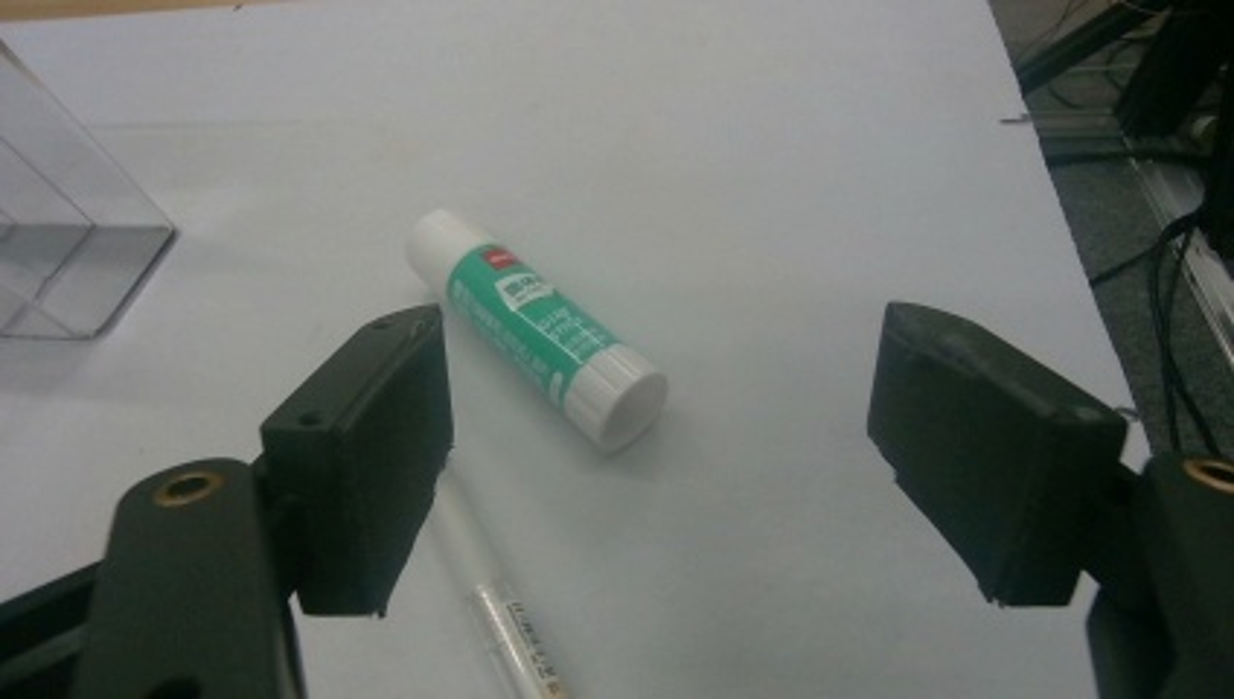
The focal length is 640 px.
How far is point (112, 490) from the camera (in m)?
0.189
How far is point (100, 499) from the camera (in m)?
0.187
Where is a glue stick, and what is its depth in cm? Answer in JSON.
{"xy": [598, 380], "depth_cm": 15.9}
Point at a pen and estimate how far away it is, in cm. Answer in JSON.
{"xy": [510, 642], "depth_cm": 14.3}
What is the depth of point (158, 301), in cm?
23.5
